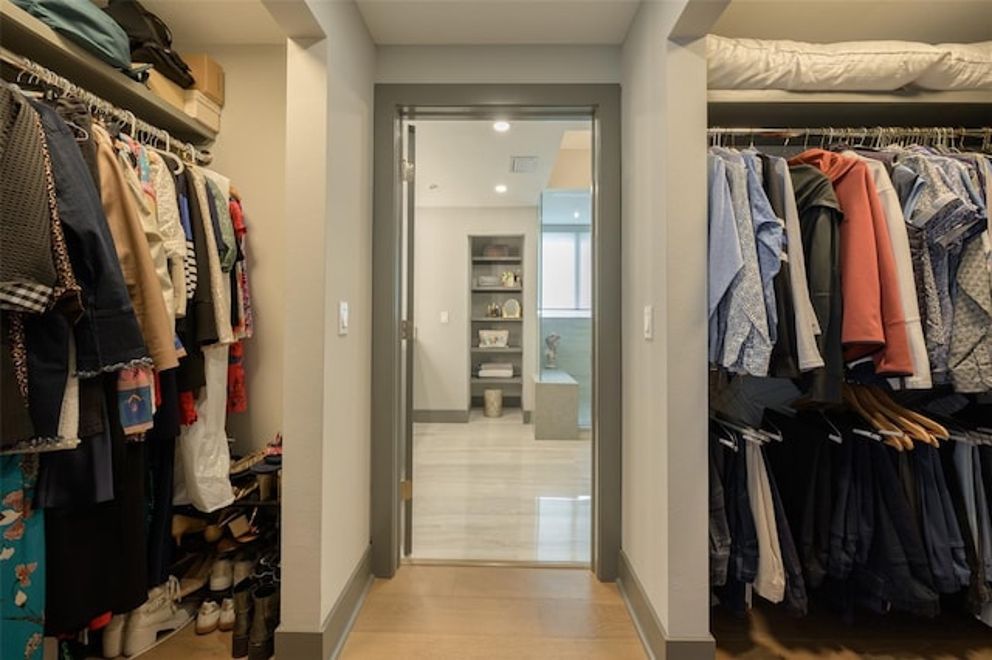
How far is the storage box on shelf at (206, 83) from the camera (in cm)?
181.2
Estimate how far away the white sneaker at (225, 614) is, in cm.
158.7
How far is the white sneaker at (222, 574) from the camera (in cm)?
163.7
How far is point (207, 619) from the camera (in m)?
1.57
